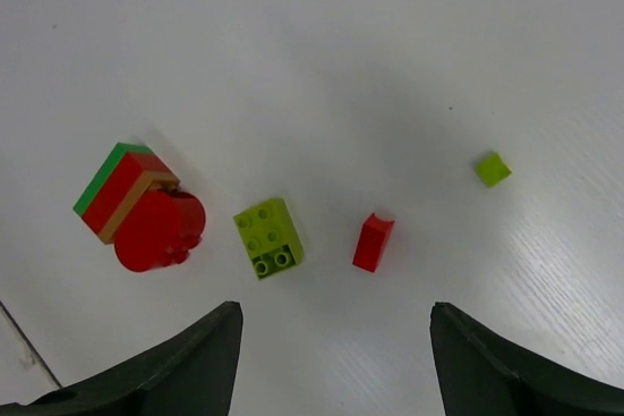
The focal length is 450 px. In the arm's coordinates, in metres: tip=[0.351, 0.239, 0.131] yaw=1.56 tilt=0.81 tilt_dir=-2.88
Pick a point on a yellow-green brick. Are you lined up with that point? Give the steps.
Yellow-green brick: at (271, 236)
Spot straight below the gripper: (400, 261)
Offset right in the picture ≈ -0.083 m
Offset up in the picture ≈ 0.016 m
Picture right, in the arm's axes = (cos(yaw), sin(yaw)) = (cos(1.56), sin(1.56)) = (0.011, 1.000)
Picture up, in the arm's axes = (-sin(yaw), cos(yaw)) = (-1.000, 0.011)
Move = offset right · picture right + offset up · picture up = -0.083 · (0.011, 1.000) + 0.016 · (-1.000, 0.011) = (-0.017, -0.083) m
Target = tip + move = (0.351, 0.239) + (-0.017, -0.083) = (0.334, 0.156) m
Length of the move = √((-0.017)² + (-0.083)²) = 0.085 m
Lined up (within 0.02 m)? 0.085 ≥ 0.02, so no
